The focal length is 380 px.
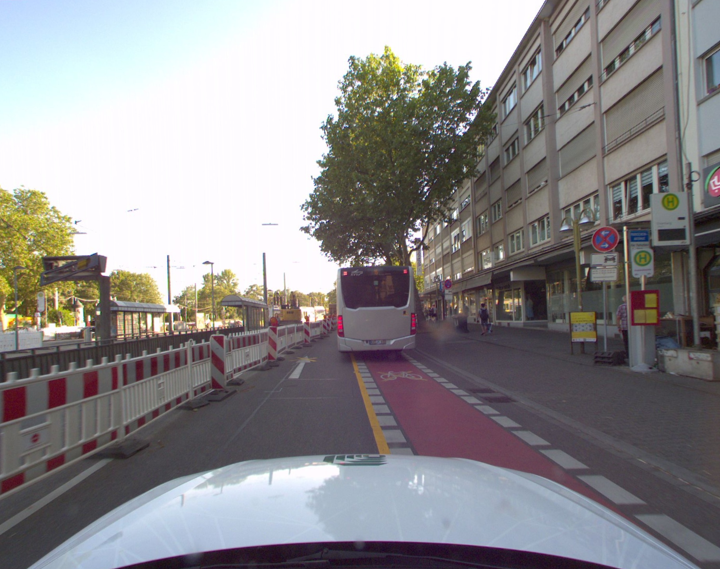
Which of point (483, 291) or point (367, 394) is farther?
point (483, 291)

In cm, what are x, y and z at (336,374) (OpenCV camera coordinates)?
(-58, 223, 938)

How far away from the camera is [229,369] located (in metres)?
7.88

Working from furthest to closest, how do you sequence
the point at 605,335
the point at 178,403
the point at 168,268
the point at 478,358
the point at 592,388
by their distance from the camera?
1. the point at 168,268
2. the point at 605,335
3. the point at 478,358
4. the point at 592,388
5. the point at 178,403

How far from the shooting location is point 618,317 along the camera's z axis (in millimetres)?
10311

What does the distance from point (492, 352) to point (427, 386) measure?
6100 millimetres

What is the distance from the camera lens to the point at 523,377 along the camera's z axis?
850 centimetres

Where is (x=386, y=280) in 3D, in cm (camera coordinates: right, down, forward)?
(82, -9, 1180)

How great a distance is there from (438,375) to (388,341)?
2780 millimetres

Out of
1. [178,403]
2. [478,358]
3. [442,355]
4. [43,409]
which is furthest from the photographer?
[442,355]

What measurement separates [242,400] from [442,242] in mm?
38659

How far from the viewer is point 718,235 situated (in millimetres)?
8398

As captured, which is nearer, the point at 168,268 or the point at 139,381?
the point at 139,381

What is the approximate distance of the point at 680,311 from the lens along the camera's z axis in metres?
11.9

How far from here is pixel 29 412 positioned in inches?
121

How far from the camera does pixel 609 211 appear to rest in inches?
606

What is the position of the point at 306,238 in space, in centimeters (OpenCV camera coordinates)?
(-359, -302, 2558)

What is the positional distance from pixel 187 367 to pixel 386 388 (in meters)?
3.80

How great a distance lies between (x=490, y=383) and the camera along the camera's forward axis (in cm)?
800

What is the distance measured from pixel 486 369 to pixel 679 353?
3.83 meters

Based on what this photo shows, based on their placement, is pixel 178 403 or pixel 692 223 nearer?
pixel 178 403

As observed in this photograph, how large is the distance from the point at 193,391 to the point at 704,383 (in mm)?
8991

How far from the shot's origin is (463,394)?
23.1 ft
